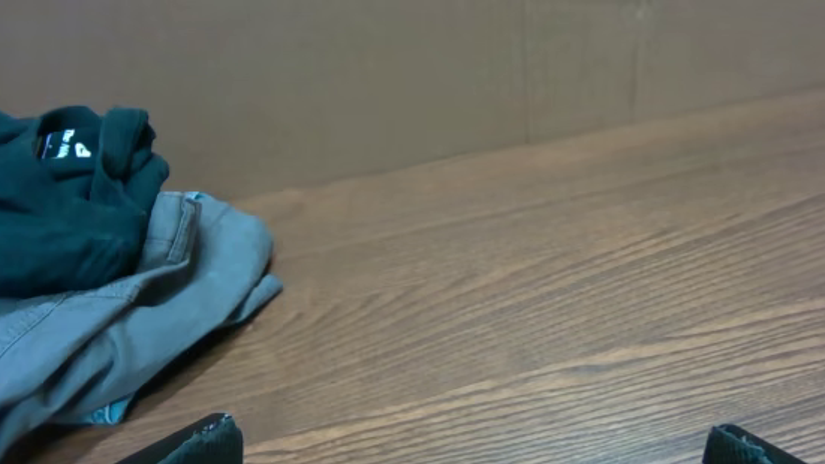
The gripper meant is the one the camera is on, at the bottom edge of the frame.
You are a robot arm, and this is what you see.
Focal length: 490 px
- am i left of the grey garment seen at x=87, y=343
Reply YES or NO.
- NO.
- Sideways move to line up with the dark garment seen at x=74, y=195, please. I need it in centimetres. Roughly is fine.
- 26 cm to the left, approximately.
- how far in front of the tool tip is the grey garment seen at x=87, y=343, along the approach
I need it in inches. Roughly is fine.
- 7 in or so.
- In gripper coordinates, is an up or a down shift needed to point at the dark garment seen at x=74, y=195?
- The gripper should go down.
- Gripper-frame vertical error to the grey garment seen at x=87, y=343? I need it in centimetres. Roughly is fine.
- Move 9 cm down.
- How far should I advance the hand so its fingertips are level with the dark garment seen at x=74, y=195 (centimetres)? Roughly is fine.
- Looks like 23 cm.
